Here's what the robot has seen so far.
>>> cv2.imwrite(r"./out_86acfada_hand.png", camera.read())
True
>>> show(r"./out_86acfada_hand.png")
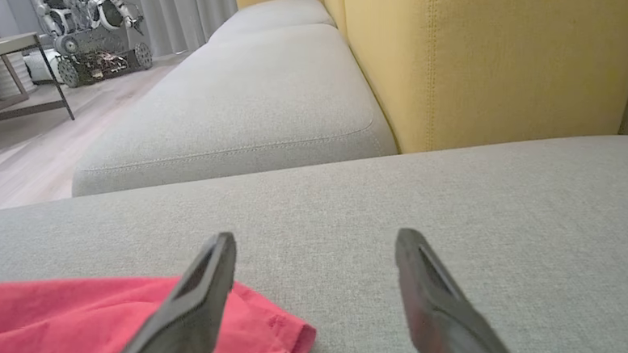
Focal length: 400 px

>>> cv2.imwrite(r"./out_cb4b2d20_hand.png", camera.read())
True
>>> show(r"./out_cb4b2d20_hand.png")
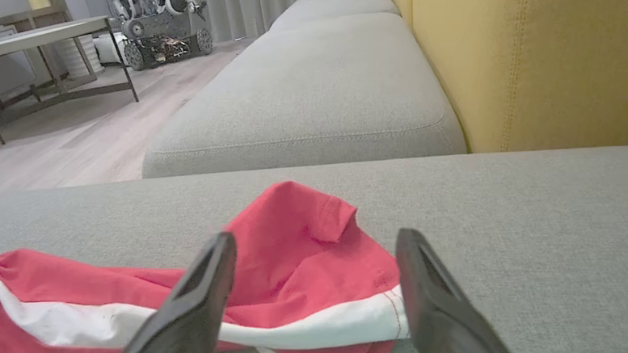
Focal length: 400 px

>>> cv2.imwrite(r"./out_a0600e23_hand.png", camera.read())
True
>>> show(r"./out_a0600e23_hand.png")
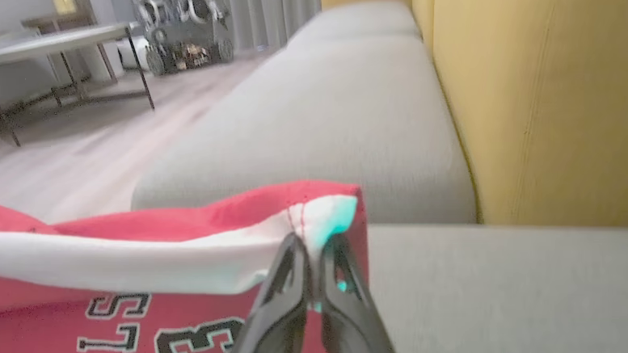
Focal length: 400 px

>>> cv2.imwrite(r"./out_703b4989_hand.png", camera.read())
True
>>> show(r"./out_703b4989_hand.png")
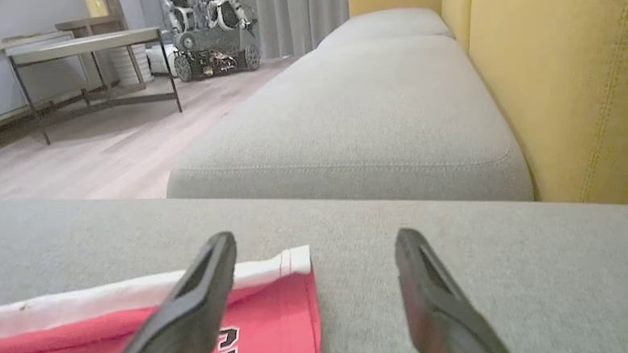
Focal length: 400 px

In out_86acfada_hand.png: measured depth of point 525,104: 55.8 centimeters.
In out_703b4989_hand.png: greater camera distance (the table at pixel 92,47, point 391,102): The table at pixel 92,47.
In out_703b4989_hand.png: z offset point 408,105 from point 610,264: 42.7 centimeters.
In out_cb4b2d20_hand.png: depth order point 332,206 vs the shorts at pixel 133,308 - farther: Point 332,206.
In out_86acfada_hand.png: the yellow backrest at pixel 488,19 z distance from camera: 50.9 centimeters.
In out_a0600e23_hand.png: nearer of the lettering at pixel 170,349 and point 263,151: The lettering at pixel 170,349.
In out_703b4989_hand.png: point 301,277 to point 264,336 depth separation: 3.3 centimeters.
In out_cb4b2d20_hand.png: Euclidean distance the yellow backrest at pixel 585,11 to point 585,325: 40.2 centimeters.
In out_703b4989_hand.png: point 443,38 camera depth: 136.5 centimeters.
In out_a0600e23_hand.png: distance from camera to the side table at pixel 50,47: 198.7 centimeters.
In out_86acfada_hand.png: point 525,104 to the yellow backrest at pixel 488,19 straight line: 13.1 centimeters.
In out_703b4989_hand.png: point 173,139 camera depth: 191.0 centimeters.
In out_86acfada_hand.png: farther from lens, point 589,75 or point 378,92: Point 378,92.
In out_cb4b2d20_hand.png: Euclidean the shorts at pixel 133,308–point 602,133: 59.2 centimeters.
